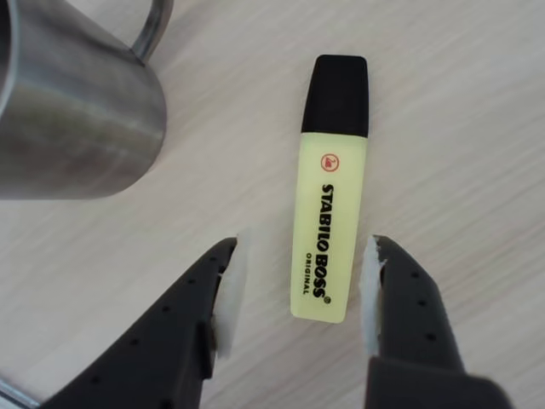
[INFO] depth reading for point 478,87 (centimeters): 13.1
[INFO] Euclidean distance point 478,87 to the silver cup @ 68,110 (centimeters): 16.7
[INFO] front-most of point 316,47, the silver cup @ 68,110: silver cup @ 68,110
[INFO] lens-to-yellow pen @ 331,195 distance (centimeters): 13.2
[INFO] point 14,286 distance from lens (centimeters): 18.0
